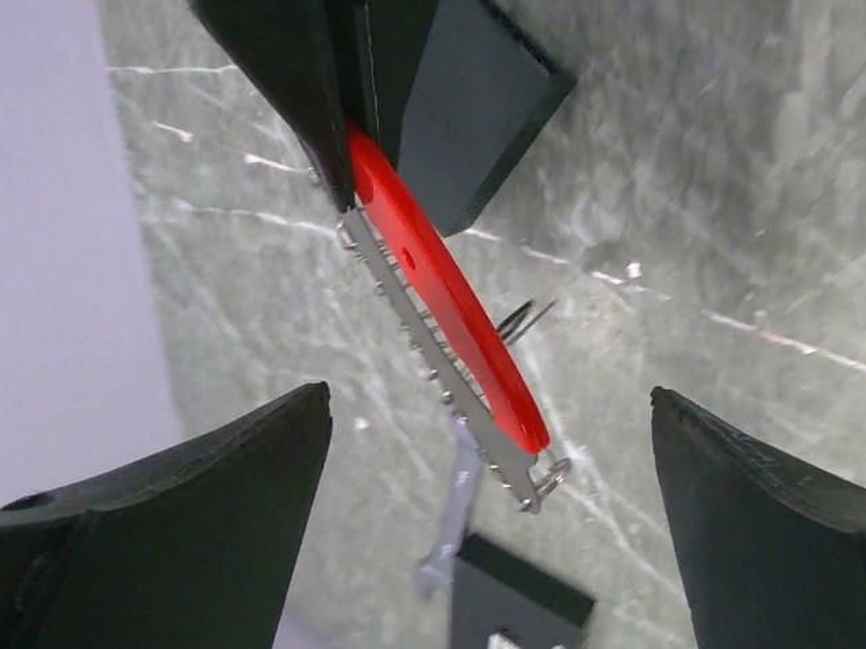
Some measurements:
Measured at the fingertips, my distance to the wrench at pixel [436, 568] is 35.2 centimetres.
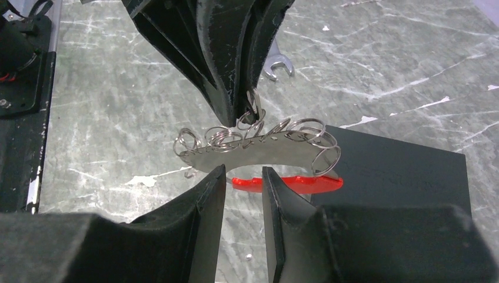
Measured at the fingertips, my distance to the red strip at pixel [319, 185] is 6.8 centimetres.
